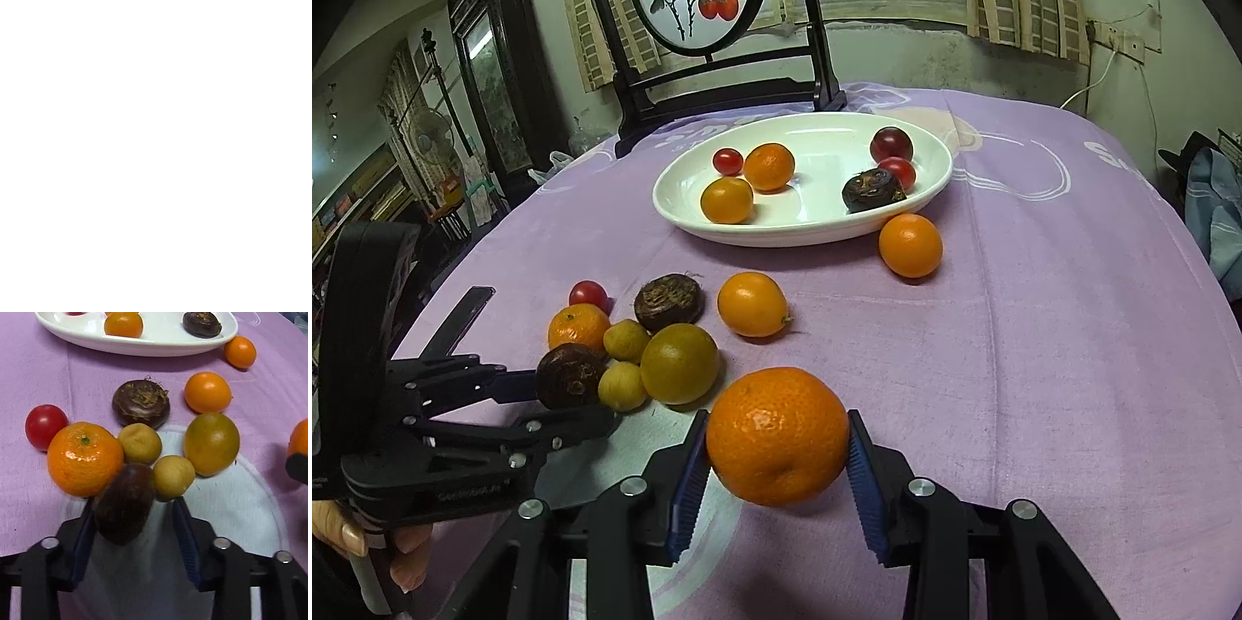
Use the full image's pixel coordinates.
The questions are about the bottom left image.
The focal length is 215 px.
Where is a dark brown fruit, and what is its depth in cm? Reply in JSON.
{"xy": [124, 503], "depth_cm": 9.1}
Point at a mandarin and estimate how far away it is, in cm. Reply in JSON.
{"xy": [85, 459], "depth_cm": 10.6}
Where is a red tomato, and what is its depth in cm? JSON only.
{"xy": [46, 426], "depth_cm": 12.1}
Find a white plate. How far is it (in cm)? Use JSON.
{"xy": [54, 316], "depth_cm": 21.6}
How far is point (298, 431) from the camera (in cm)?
11.2
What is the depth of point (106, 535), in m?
0.096
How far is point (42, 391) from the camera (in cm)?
16.3
